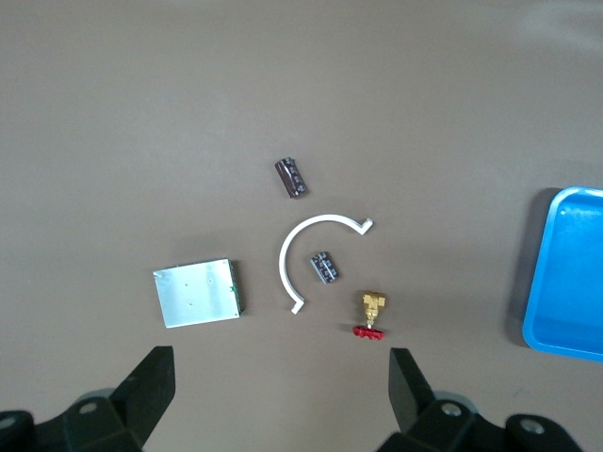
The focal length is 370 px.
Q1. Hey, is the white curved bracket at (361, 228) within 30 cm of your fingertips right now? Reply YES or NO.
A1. NO

